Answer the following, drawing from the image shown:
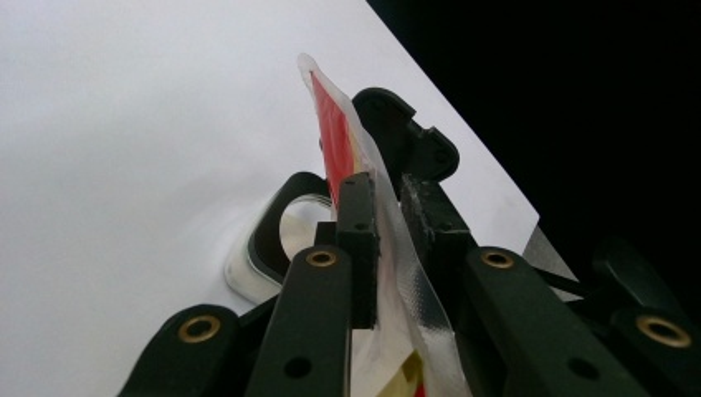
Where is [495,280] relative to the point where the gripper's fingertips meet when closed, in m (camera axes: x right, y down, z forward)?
(0.017, 0.013, -0.045)

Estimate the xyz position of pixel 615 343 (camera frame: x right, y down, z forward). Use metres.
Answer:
(0.045, 0.025, 0.061)

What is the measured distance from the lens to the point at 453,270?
83 millimetres

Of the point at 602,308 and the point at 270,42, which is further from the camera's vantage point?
the point at 602,308

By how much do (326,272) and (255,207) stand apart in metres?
0.24

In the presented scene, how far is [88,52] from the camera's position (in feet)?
0.92

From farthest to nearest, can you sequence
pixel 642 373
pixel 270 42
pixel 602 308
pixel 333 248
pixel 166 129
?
pixel 602 308 → pixel 270 42 → pixel 166 129 → pixel 333 248 → pixel 642 373

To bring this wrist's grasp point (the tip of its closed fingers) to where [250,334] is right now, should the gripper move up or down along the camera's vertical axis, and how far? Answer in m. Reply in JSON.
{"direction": "down", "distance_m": 0.024}

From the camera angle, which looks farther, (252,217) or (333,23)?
(333,23)

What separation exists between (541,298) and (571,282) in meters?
1.57

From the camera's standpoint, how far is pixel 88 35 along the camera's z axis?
284 mm

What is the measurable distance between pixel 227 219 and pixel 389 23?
47.6 cm

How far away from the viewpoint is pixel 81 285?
22.2 cm

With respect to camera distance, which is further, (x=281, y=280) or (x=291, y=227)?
(x=291, y=227)

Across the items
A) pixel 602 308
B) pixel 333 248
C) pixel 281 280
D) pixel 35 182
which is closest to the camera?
pixel 333 248

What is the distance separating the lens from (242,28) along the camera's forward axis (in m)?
0.37

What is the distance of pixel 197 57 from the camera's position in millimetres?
328

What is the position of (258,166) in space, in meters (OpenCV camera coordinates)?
(-0.081, -0.029, 0.318)

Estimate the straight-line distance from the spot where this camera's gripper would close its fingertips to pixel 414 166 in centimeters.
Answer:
10.2

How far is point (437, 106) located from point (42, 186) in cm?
42.5

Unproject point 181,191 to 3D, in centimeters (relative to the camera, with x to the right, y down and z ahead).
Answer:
(-13.1, -0.6, 27.6)

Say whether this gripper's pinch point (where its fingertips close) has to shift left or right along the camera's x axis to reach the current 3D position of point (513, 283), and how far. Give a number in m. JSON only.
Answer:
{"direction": "right", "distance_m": 0.020}

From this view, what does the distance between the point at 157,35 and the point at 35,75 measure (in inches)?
3.91

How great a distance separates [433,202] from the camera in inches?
3.74

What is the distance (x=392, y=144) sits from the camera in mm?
205

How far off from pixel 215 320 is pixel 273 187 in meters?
0.26

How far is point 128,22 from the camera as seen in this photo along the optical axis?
12.03 inches
